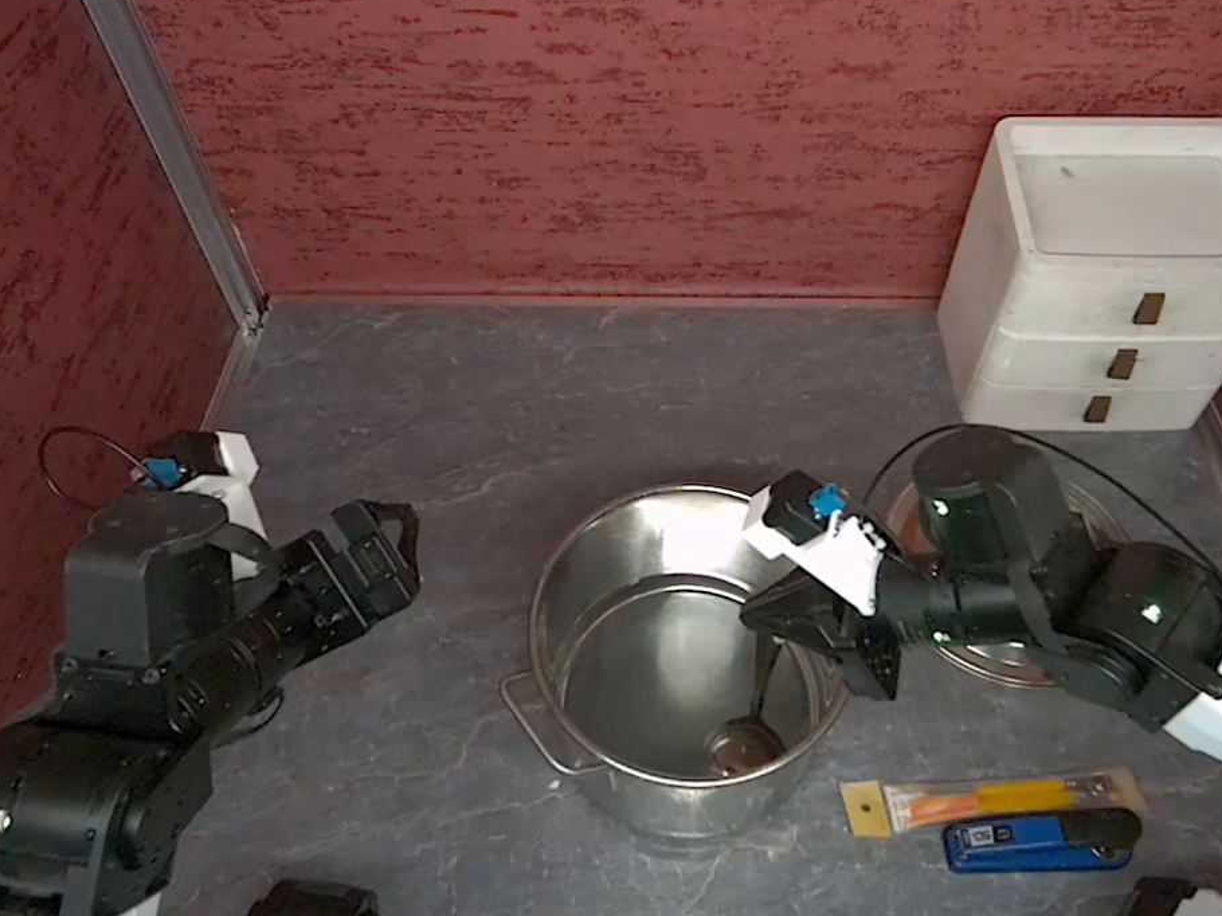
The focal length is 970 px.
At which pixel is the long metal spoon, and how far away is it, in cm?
(455, 707), 90.5 cm
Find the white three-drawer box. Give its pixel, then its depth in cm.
(1083, 316), 98.9 cm
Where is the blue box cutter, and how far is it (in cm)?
(1064, 838), 78.9 cm
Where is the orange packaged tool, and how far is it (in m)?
(874, 811), 0.835 m
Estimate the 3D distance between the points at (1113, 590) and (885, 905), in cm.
44.5
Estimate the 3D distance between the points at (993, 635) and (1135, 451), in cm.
65.8
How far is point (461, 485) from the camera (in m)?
1.06
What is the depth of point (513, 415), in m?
1.12
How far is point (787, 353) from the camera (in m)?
1.19
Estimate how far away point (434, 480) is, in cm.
107.4
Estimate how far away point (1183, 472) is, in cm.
108.3
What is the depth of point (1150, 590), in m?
0.49
